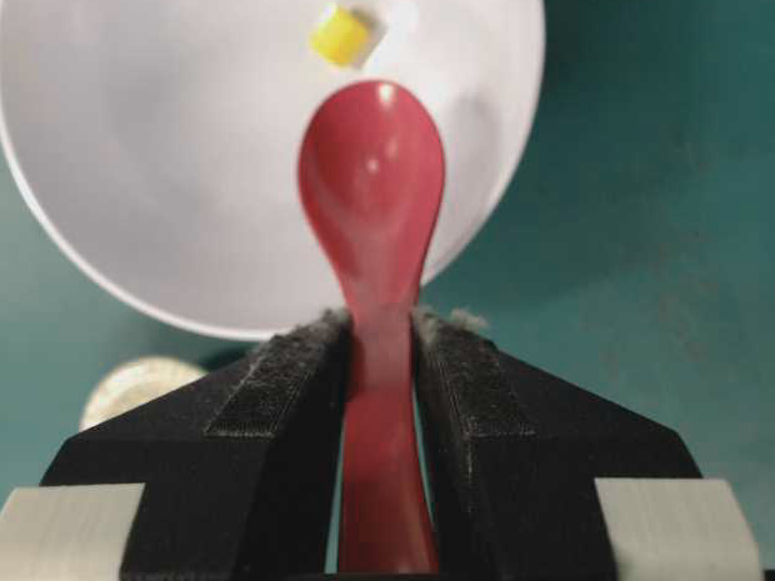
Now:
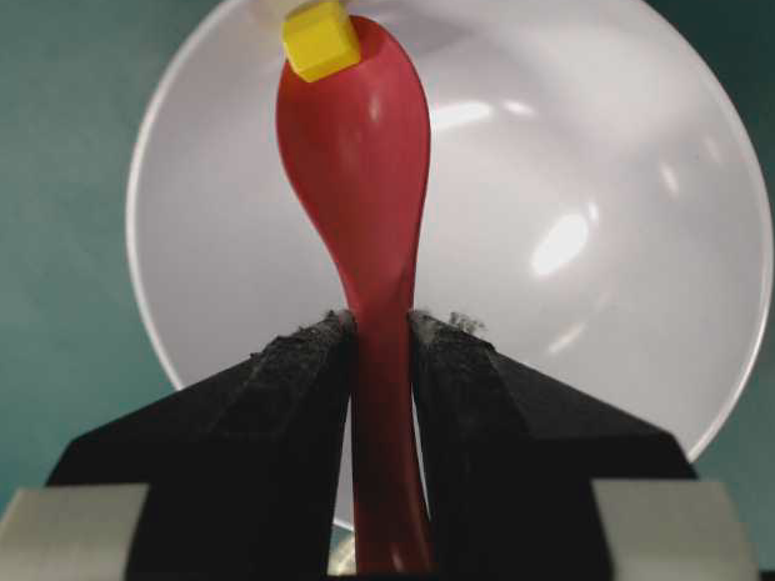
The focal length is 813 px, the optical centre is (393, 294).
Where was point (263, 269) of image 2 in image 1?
[119, 61]
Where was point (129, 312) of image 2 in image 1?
out of view
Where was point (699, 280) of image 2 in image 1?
[489, 126]
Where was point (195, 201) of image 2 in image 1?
out of view
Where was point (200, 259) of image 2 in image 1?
[64, 14]
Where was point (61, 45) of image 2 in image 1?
out of view
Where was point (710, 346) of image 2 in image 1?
[485, 174]
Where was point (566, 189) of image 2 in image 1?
[404, 65]
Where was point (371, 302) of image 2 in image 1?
moved
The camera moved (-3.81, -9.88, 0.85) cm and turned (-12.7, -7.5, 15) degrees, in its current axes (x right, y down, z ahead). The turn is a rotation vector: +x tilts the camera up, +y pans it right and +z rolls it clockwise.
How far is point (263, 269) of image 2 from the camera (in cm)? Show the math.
Same point in image 1: (119, 61)
Lens distortion: small
Corrected for the turn = (119, 61) rotated by (12.7, 7.5, -15) degrees = (139, -62)
Disparity in y = -62 - 269 = -331 px
Pixels from centre = -62 - 294 = -356 px
Depth = (focal length · move down - pixels from centre · move ahead) / disparity = (813 · (-9.88) - (-356) · 0.85) / (-331) = (-8032.44 - (-302.6)) / (-331) = -7729.84 / (-331) = 23.4 cm
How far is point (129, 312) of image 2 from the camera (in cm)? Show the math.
Same point in image 1: out of view, so can't triangulate
Depth ≈ 29.6 cm
